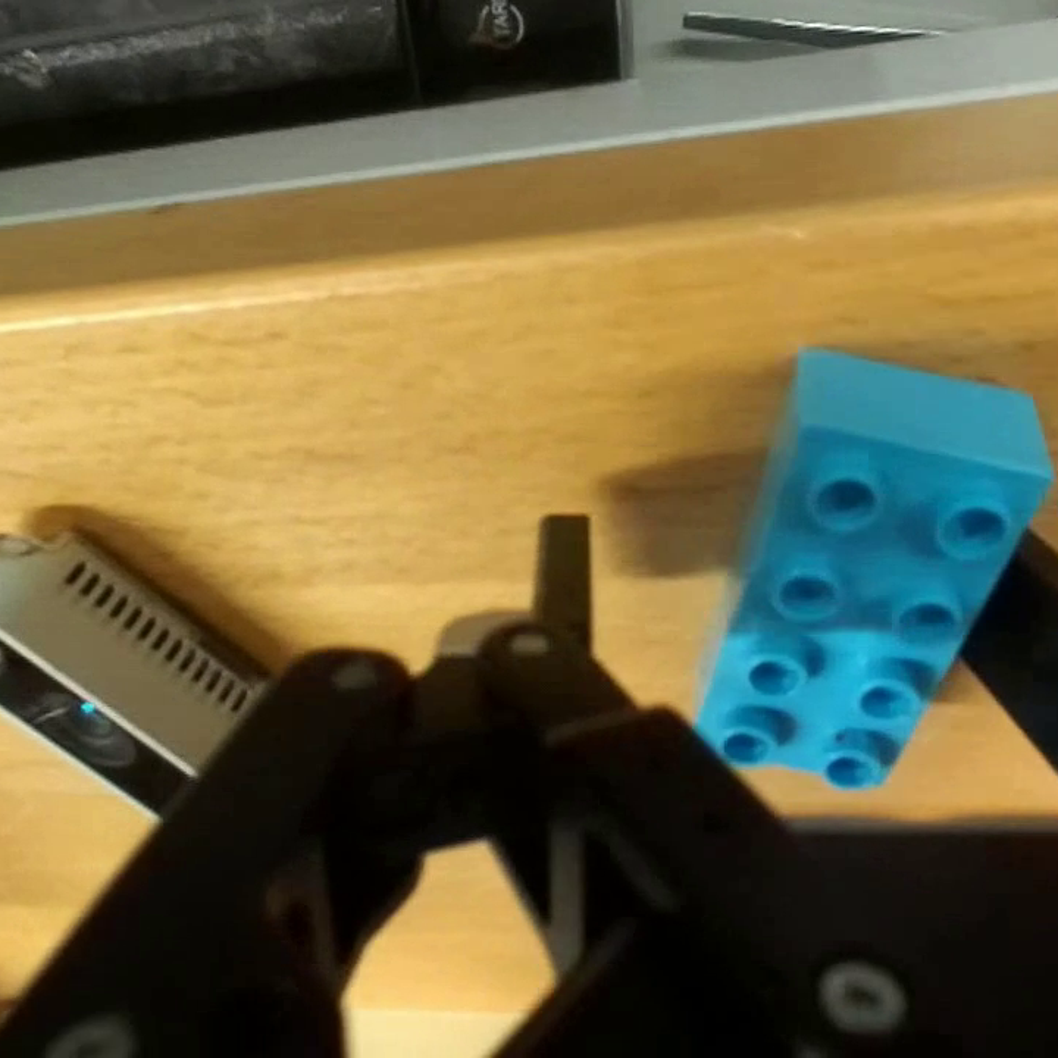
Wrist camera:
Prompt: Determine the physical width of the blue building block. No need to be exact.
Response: approx. 3 centimeters

